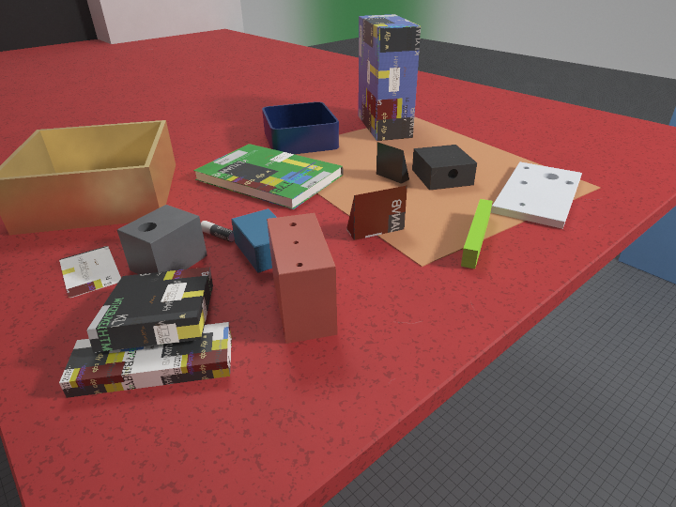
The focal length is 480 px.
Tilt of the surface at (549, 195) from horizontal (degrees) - 0 deg
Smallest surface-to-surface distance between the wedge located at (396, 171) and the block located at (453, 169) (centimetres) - 1.6 cm
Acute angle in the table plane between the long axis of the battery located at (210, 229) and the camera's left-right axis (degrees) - 33 deg
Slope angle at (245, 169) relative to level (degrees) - 0 deg
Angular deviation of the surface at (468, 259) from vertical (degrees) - 0 deg
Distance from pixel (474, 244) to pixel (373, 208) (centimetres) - 12.4 cm
